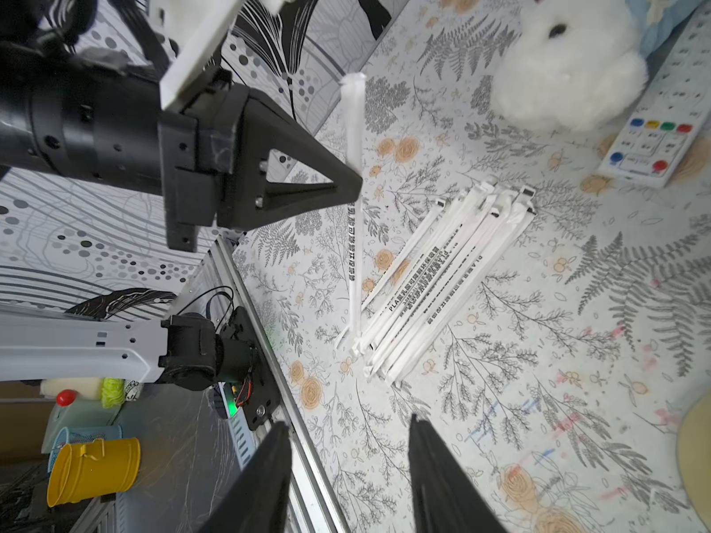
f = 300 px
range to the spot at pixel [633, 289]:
10.1 inches
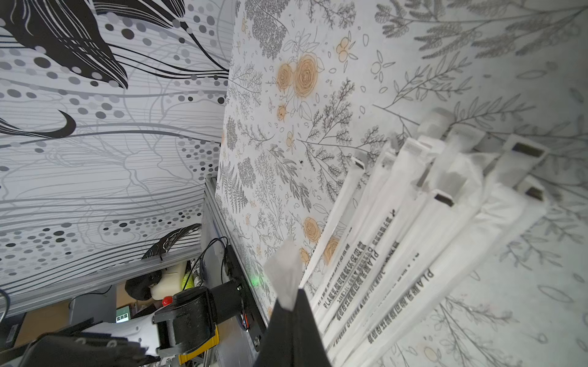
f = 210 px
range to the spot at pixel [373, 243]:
6.5 inches
